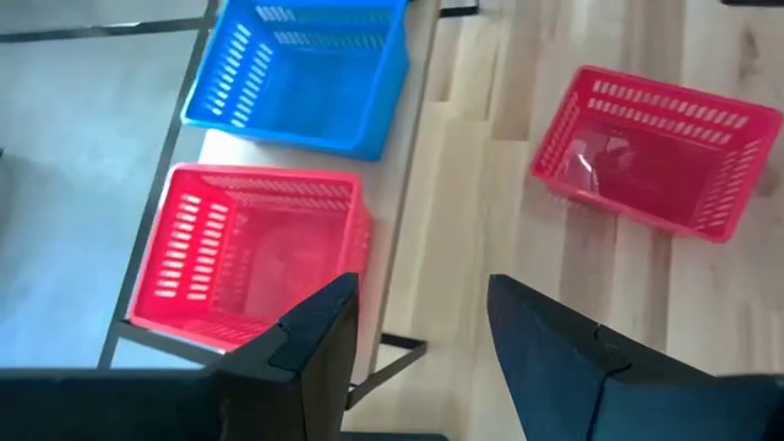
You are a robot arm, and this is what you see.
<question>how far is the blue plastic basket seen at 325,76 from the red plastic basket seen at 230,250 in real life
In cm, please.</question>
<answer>16.4 cm</answer>
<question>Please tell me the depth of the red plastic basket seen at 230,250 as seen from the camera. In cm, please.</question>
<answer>31.8 cm</answer>
